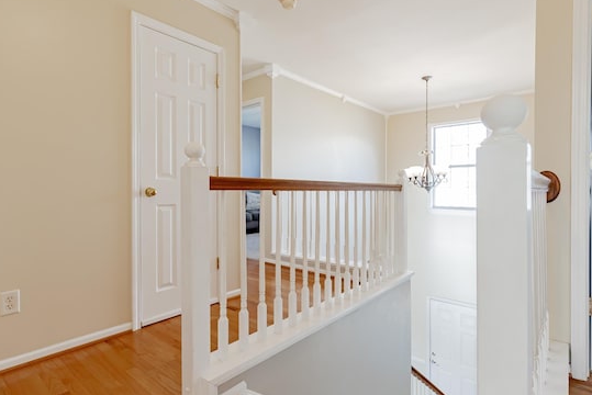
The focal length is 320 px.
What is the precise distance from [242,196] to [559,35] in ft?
5.60

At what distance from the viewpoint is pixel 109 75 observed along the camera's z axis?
6.71ft

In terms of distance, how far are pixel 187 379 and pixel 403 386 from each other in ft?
7.02

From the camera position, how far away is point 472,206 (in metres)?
5.21

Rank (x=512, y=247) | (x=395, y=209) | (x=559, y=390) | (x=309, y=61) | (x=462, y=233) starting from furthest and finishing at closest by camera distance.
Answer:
(x=462, y=233), (x=309, y=61), (x=395, y=209), (x=559, y=390), (x=512, y=247)

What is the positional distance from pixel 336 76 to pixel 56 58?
3212 mm

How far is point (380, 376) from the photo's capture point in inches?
95.6

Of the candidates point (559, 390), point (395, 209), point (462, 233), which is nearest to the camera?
point (559, 390)

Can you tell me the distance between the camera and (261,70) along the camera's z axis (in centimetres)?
412

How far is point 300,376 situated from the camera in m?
1.79

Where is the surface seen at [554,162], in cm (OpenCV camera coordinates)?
(126, -17, 150)

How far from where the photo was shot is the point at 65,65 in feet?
6.16

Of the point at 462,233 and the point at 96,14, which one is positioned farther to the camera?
the point at 462,233

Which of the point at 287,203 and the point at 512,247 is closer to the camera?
the point at 512,247

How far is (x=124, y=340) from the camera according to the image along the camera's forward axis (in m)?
2.03

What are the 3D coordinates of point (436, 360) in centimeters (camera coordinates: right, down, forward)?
(233, 268, 523)

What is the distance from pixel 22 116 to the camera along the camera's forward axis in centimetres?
175

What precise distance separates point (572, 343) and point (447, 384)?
446 cm

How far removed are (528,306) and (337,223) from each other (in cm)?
145

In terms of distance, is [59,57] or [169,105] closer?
[59,57]

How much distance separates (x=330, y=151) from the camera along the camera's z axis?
4.93 meters

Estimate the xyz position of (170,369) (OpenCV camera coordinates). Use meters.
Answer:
(-0.64, 0.89, 1.71)

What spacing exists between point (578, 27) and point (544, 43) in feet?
0.44
